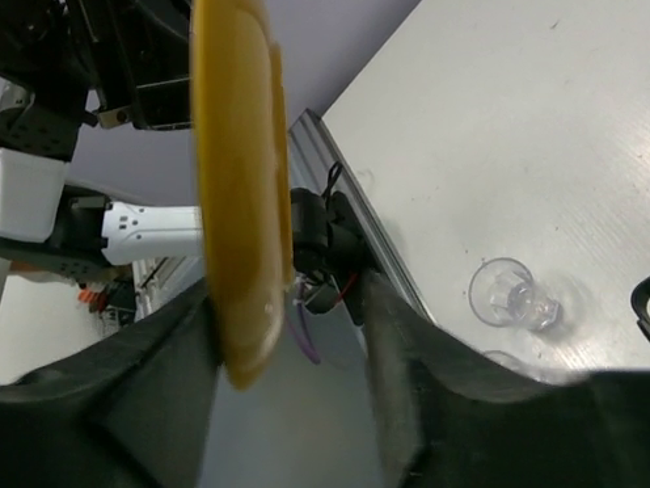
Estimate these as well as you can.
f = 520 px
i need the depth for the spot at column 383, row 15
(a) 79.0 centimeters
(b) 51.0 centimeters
a
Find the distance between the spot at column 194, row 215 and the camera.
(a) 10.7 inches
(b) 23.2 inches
b
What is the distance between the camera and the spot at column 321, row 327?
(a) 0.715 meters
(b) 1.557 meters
a
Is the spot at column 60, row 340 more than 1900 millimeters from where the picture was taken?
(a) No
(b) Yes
b
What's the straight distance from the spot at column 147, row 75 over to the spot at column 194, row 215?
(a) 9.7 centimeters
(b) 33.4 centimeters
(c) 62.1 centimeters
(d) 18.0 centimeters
b
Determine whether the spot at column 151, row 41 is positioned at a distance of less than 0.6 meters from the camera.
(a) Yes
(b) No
a
